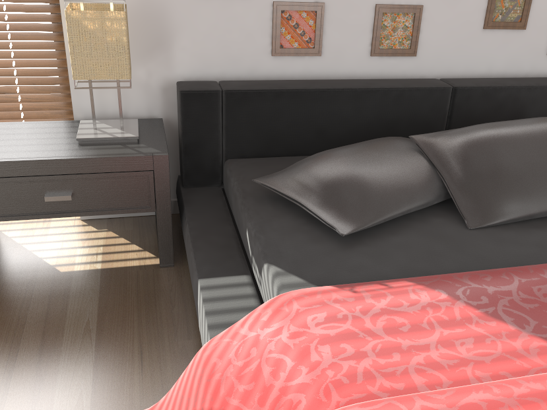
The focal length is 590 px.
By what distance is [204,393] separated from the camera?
1.27 m

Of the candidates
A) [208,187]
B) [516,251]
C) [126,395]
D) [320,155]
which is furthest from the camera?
[208,187]

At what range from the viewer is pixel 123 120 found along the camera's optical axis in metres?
2.15

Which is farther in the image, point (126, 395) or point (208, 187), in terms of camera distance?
point (208, 187)

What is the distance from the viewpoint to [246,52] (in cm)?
227

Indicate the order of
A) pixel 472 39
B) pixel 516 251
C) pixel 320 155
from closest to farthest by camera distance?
pixel 516 251
pixel 320 155
pixel 472 39

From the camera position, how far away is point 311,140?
2.28m

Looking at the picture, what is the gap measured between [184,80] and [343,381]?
150 centimetres

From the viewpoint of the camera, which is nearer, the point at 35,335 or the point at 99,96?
the point at 35,335

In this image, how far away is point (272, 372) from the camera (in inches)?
46.7

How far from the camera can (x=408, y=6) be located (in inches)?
91.2

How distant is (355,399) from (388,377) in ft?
0.30

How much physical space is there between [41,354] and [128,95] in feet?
3.37

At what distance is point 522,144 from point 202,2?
1230mm

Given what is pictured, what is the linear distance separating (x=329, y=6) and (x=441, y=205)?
0.91 m

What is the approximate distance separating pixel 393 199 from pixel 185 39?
102cm

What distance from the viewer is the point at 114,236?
89.7 inches

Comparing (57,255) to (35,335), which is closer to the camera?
(35,335)

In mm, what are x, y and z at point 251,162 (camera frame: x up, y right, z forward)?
(157, -83, 2186)

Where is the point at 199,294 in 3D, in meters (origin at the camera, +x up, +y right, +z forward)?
(-0.25, -0.20, 1.63)

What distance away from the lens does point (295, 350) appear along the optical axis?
120cm

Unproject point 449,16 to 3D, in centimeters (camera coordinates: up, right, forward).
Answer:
(77, 72, 238)

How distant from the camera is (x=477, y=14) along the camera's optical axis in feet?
7.87
